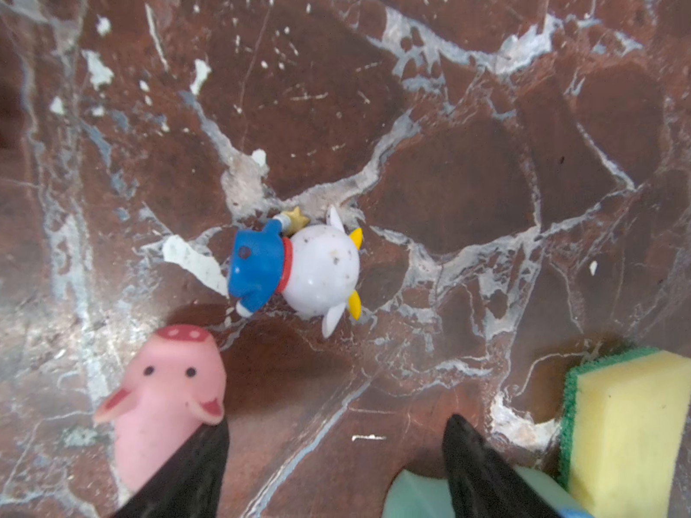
Pick the farther one: the white-headed figurine @ (304, 268) or the spot at (398, 155). Reply in plain English.
The spot at (398, 155) lies farther out.
what depth is the spot at (613, 45) at
Report lengths in inches. Reply in plain English.
It's roughly 5.8 inches from the lens.
Depth of the spot at (195, 279) from the viewer, in inches? Reply in plain English.
That's 4.0 inches.
How far back from the lens is the spot at (575, 240), in inches? Reply in plain English.
It's roughly 6.4 inches from the lens.
Report the depth value at the spot at (293, 390). Report lengths in inches. Reply in plain English.
Estimated at 4.8 inches.
How far into the scene is the spot at (603, 418), counting from the camera, in inches? Reply in plain English.
I'd estimate 6.4 inches.
How far is the spot at (315, 199) from me, looking through this camera, in inches? Reply in plain English.
4.4 inches from the camera.
